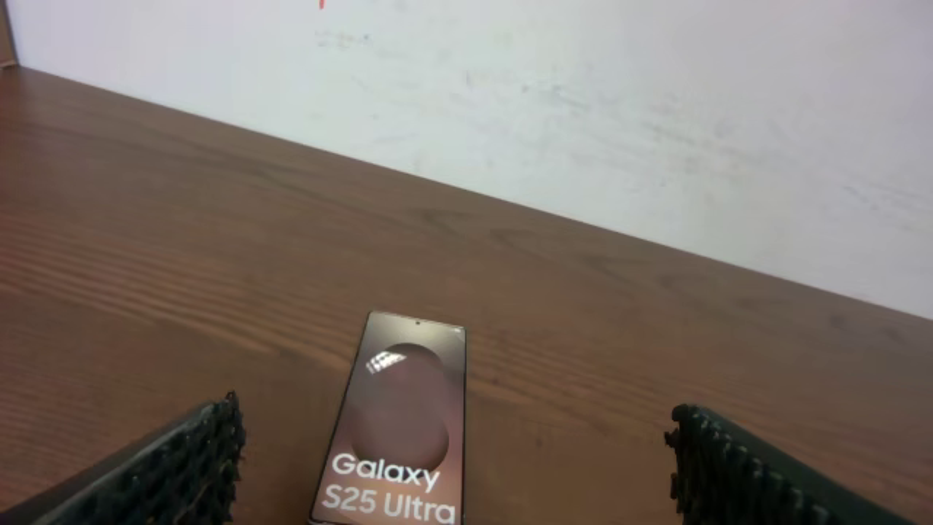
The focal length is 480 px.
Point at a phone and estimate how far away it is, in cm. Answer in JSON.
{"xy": [389, 483], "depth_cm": 24.6}
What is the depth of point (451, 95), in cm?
55.7
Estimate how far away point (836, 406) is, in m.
0.437
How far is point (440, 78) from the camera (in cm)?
54.8
